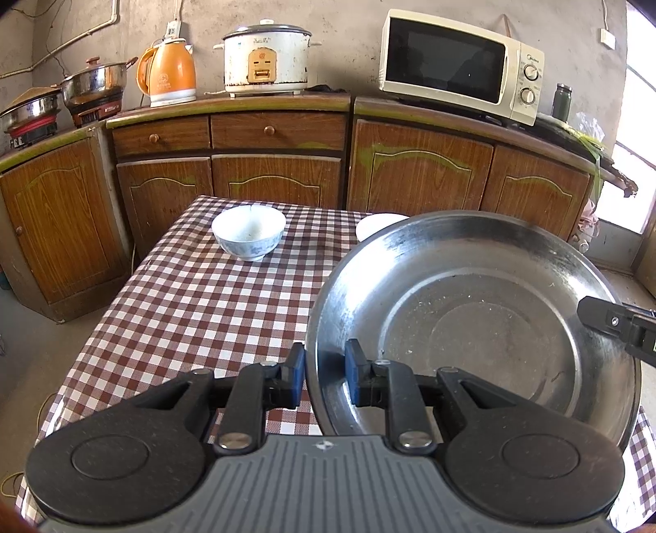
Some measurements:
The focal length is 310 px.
Q: Give the depth of point (246, 133) relative to the camera.
A) 380mm
B) 198mm
C) 729mm
D) 1400mm
A: C
Q: How far would I have to move to get from point (314, 231) to point (73, 181) in a straight line?
A) 831mm
B) 1816mm
C) 174mm
D) 380mm
A: A
Q: the depth at point (314, 231)?
A) 412mm
B) 623mm
A: B
Q: Less than 500mm between the lens and point (138, 146)?
A) No
B) Yes
A: A
Q: In terms of distance from the camera, does point (537, 232) exceed point (73, 181)?
A) Yes
B) No
A: B
Q: Tell me which of point (446, 455) and point (478, 225) sits nearer to the lens.
A) point (446, 455)
B) point (478, 225)
A: A
